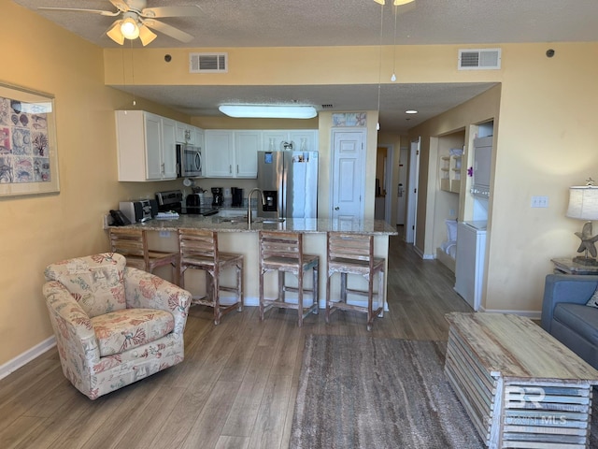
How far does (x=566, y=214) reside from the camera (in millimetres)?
3512

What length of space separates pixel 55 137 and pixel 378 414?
3.26 meters

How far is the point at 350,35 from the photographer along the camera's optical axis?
3.34m

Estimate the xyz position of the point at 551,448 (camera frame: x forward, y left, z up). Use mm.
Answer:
(1990, -1333, -1180)

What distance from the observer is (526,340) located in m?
2.28

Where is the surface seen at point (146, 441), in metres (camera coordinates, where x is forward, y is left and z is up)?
(2.08, 0.84, -1.19)

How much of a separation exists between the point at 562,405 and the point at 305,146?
4.78 meters

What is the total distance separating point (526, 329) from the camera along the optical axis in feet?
7.96

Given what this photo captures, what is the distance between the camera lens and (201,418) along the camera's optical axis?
228cm

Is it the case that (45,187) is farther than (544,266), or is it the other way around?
(544,266)

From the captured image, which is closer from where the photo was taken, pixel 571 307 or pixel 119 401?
pixel 119 401

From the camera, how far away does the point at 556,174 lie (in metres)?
3.67

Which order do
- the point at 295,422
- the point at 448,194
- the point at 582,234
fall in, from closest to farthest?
the point at 295,422 < the point at 582,234 < the point at 448,194

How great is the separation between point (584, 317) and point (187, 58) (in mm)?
4071

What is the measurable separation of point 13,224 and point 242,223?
6.51ft

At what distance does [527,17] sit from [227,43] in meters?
2.56

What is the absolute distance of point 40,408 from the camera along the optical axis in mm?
2355

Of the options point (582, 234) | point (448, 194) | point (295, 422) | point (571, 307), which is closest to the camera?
point (295, 422)

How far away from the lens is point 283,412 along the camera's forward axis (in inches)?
92.4

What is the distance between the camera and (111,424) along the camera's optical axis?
221 centimetres

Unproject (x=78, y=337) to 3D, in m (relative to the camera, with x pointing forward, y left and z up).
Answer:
(2.25, 1.32, -0.67)

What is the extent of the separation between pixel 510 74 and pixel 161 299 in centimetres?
370

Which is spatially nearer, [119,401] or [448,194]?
[119,401]
